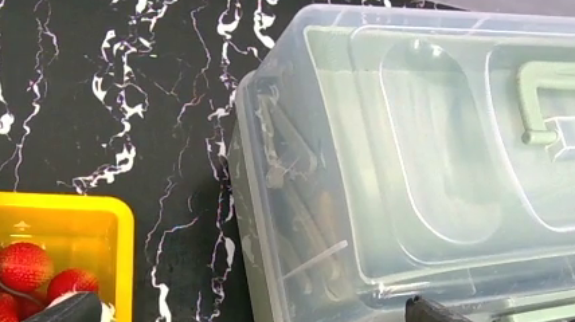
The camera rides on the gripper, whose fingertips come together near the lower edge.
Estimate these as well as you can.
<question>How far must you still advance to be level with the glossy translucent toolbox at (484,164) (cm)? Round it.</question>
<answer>17 cm.</answer>
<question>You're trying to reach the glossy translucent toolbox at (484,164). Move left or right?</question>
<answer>Right.</answer>
